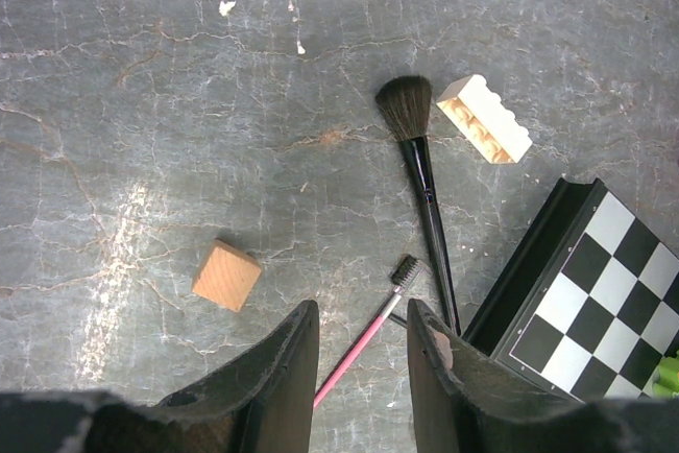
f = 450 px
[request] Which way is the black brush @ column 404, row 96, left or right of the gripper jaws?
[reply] right
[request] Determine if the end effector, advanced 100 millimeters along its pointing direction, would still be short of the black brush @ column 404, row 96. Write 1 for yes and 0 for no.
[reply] 1
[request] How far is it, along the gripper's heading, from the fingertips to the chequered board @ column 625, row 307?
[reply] approximately 11.0 centimeters
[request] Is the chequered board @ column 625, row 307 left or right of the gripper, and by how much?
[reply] right: 20.8 centimeters
